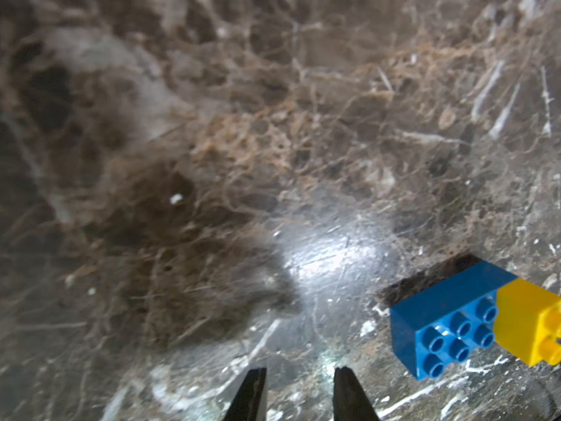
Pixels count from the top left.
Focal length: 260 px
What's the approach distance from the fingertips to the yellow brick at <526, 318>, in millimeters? 26 millimeters.
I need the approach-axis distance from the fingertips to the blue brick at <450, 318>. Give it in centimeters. 3.0 centimeters.
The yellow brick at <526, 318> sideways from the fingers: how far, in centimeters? 10.3 centimeters right.
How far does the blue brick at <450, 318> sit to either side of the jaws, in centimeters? 7.1 centimeters right.
